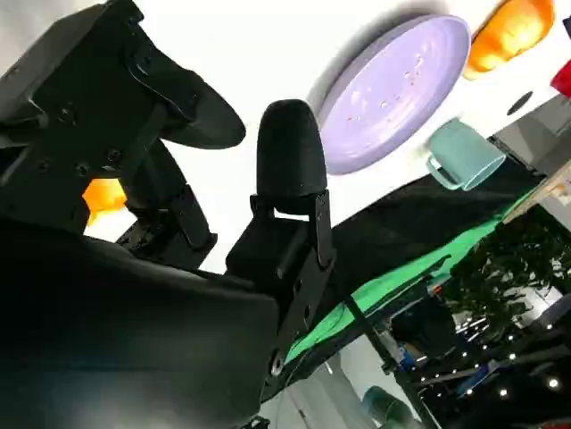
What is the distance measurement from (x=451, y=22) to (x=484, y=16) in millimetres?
88

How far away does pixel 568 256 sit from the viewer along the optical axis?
3175mm

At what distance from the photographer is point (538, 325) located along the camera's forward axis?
13.544ft

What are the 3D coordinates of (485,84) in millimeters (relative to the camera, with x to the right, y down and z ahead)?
(295, -198, 511)

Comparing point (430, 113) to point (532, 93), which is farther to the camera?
point (532, 93)

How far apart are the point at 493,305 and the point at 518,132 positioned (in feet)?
7.794

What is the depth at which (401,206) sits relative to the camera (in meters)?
1.001

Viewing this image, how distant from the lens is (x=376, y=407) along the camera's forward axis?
51.72 inches

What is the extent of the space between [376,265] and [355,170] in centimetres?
47.9

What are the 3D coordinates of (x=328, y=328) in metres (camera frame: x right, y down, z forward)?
(0.099, 0.255, 0.807)

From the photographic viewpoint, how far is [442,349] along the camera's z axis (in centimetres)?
274.2

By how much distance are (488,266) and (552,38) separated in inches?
132.72

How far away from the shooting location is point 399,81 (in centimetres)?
37.3

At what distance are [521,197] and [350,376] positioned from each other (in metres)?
1.230

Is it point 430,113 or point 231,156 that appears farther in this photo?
point 430,113

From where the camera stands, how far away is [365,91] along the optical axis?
0.354m

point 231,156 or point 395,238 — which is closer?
point 231,156

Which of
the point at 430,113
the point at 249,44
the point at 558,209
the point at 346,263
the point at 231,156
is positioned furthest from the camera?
the point at 558,209

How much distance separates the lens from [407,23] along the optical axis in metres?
0.285

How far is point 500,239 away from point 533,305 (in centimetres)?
107.6

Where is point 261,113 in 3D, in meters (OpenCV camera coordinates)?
(-0.020, -0.088, 0.294)

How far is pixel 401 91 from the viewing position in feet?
1.283

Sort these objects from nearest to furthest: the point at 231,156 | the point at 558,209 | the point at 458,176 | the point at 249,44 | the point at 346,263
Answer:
the point at 249,44, the point at 231,156, the point at 458,176, the point at 346,263, the point at 558,209
